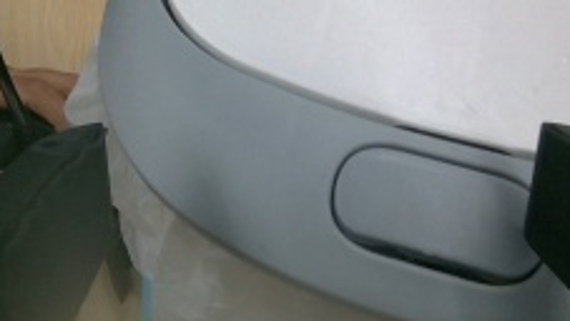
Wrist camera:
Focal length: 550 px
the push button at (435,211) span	3.7 cm
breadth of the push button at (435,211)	2.1 cm
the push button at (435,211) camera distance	10.4 cm
